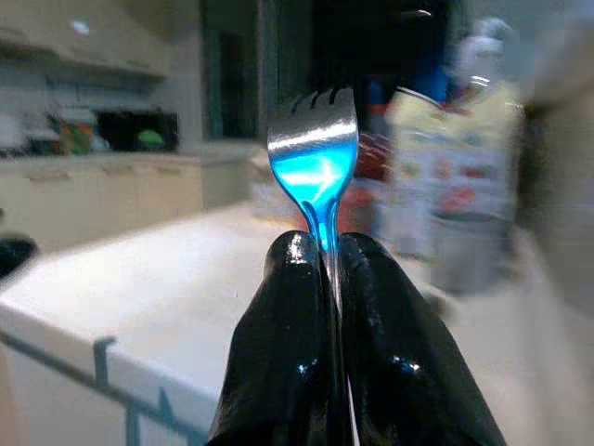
> which one is more distant the metal fork or the point at (162, 411)
Answer 'can't see it' if you can't see it.
The point at (162, 411)
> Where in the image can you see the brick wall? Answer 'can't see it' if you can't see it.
can't see it
